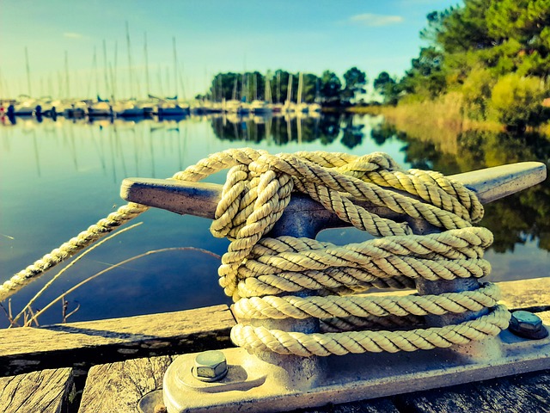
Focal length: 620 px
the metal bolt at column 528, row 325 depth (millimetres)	481
